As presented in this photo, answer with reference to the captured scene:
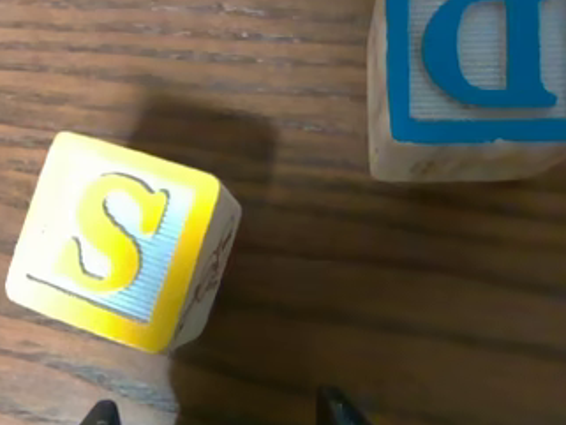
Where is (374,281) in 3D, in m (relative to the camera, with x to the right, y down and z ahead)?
(0.018, 0.014, 0.115)

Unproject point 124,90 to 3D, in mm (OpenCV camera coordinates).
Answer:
(-35, -27, 124)

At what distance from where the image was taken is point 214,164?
12.0 cm

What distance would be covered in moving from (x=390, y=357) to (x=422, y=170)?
0.119 ft

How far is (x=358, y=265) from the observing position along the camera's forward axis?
4.57 inches

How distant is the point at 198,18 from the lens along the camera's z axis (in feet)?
0.411

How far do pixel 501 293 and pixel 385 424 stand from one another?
33 millimetres

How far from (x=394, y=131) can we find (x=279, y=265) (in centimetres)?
4.0

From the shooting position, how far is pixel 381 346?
0.114 metres

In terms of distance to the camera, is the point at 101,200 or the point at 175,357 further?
the point at 175,357

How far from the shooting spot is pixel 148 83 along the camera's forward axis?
12.4cm

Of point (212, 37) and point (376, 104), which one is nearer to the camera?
point (376, 104)

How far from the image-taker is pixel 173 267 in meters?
0.088

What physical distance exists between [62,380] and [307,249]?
59 mm

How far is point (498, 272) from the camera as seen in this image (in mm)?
114

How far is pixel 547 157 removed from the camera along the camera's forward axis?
98 millimetres

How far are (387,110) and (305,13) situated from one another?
0.145ft

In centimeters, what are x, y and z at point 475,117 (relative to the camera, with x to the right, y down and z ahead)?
(2.8, -1.4, 8.9)

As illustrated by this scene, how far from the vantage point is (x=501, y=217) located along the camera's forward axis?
0.116 metres

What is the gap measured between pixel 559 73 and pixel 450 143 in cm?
1.8
